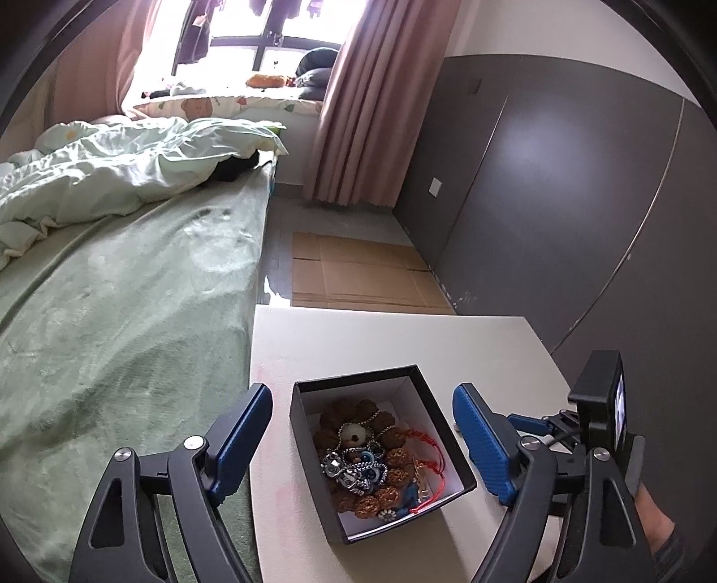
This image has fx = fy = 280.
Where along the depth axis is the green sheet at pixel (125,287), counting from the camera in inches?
Its depth is about 10 inches.
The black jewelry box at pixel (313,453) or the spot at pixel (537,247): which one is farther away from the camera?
The spot at pixel (537,247) is further.
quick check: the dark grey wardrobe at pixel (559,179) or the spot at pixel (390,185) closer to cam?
The dark grey wardrobe at pixel (559,179) sits closer.
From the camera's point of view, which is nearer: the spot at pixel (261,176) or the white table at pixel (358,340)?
Closer: the white table at pixel (358,340)
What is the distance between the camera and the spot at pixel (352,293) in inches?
Estimated at 43 inches.
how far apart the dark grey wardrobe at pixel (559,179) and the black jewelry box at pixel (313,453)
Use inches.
Close to 37 inches.
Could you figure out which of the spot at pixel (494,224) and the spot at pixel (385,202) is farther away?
The spot at pixel (385,202) is farther.
